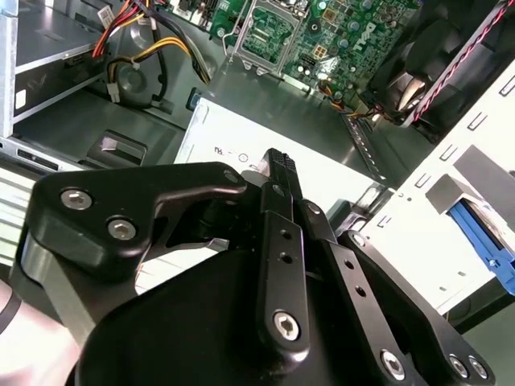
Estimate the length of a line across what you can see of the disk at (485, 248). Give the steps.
Real span ≈ 2.3 cm
Endpoints: (478, 255), (497, 239)
Span in the image = √((497 - 478)² + (255 - 239)²) = 25 px
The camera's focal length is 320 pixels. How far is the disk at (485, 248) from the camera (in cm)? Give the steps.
Distance = focal length × real span / span in the image = 320 × 2.3 / 25 = 29.4 cm
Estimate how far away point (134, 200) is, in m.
0.08
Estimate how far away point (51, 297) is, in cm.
7.2
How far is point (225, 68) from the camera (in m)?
0.27
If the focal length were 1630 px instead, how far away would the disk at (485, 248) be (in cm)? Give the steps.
Distance = focal length × real span / span in the image = 1630 × 2.3 / 25 = 150.0 cm
